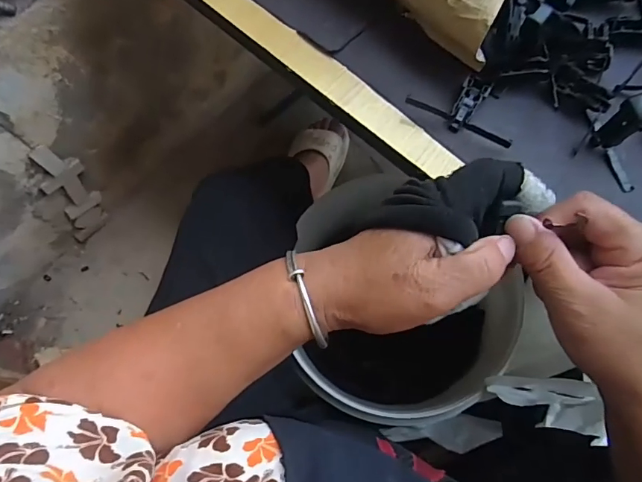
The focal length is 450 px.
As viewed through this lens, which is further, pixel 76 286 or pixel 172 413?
pixel 76 286

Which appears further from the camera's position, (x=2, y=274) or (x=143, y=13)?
(x=2, y=274)

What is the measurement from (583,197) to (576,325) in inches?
2.53

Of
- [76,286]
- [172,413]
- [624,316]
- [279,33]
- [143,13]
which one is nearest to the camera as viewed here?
[624,316]

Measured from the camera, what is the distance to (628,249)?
0.696ft

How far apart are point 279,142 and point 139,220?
0.316 m

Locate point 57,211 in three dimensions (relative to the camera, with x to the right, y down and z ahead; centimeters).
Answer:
(-45.1, -5.2, 77.2)

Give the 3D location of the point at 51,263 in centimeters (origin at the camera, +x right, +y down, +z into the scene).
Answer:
(-51.4, 4.2, 86.4)

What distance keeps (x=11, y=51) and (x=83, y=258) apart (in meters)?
0.429

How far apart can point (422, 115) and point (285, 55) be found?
12.7 cm

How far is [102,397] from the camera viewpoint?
246 mm

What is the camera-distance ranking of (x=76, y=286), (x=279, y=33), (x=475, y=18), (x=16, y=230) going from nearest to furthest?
(x=475, y=18) → (x=279, y=33) → (x=16, y=230) → (x=76, y=286)

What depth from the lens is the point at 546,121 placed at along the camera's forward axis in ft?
1.147

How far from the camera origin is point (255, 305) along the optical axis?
244mm

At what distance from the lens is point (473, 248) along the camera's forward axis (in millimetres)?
219

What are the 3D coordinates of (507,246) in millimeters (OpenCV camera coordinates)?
(95, 3, 229)

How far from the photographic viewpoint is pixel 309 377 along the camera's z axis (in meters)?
0.495

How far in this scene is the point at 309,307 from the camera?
23.8 cm

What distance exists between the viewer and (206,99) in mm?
877

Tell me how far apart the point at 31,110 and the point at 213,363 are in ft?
1.819

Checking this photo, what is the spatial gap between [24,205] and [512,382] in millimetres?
737

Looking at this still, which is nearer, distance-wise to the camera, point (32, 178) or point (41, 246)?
point (32, 178)

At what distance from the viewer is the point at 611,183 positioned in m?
0.329
